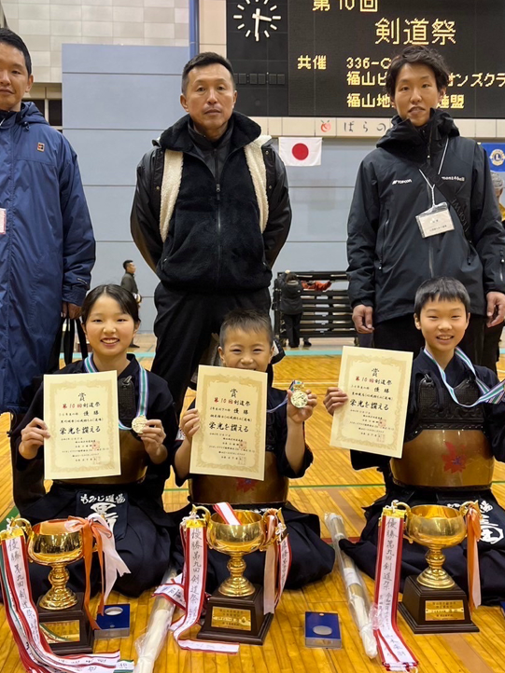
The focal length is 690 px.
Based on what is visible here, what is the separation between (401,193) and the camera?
254 centimetres

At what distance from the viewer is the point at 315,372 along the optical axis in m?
7.45

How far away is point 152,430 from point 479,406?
41.6 inches

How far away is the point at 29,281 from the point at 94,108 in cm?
980

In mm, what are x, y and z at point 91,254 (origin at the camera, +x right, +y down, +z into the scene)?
(-616, -314, 2596)

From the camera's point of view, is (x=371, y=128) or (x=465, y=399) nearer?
(x=465, y=399)

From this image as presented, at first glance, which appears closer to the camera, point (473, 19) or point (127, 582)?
point (127, 582)

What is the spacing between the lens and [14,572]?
1.71m

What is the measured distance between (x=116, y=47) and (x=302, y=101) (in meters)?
3.40

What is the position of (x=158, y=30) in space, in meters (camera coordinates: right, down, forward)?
(-1.61, -5.25, 11.45)

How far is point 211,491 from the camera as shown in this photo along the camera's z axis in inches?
89.2

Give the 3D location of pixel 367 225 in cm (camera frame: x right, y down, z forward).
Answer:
(44, -43, 265)

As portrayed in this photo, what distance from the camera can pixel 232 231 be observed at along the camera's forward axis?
235cm

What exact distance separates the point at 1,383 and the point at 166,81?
399 inches

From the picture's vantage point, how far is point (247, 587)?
1880 mm

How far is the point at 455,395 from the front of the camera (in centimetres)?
227

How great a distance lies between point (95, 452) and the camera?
2.06 metres

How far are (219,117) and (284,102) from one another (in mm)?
8617

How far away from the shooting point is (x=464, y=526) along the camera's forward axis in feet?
6.28

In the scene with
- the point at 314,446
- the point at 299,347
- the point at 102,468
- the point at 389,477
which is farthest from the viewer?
the point at 299,347

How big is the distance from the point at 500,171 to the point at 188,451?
10.9 m

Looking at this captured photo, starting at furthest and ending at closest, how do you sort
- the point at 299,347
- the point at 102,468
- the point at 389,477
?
the point at 299,347
the point at 389,477
the point at 102,468

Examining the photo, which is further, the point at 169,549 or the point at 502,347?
the point at 502,347
